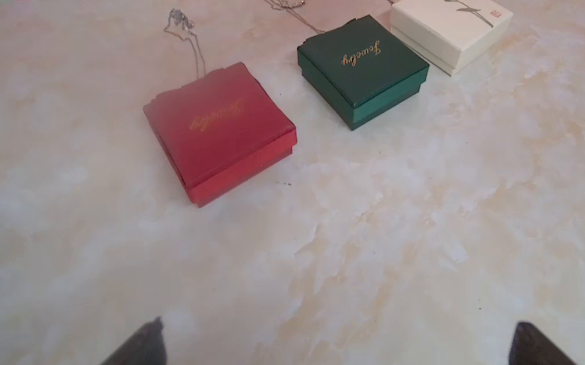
Seen from the camera, the surface at 277,223 lies at a depth of 11.4 inches.
Measured point to point, the surface at 112,201 and the surface at 242,324 are 5.2 inches apart.
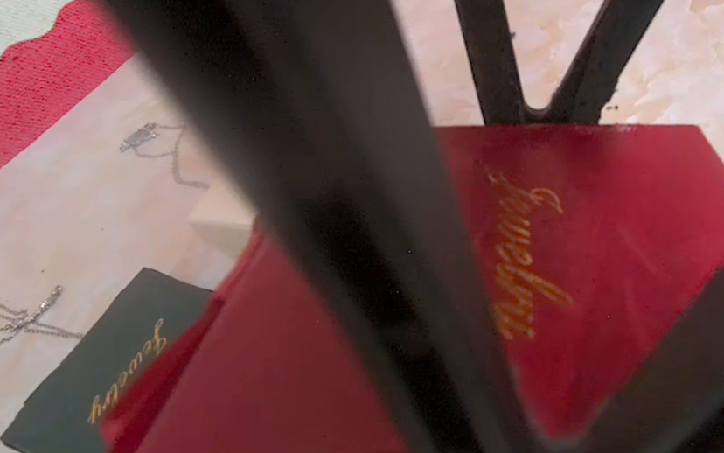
Seen from the camera, the surface at 59,240 lies at a depth of 17.7 inches.
Measured point to point, the surface at 145,190 and the surface at 116,126 are 3.8 inches apart.
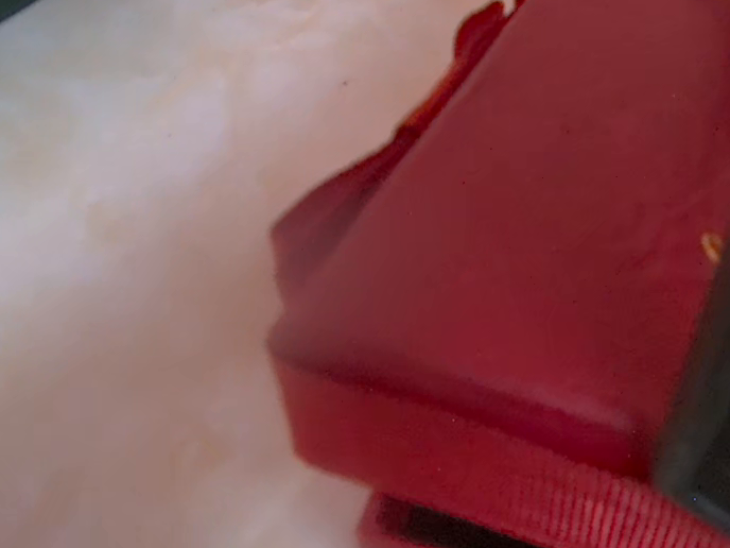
Seen from the camera, the surface at 79,454 lies at a depth of 5.2 inches.
Measured point to point, the surface at 79,454 and the surface at 248,415 are 1.0 inches apart.
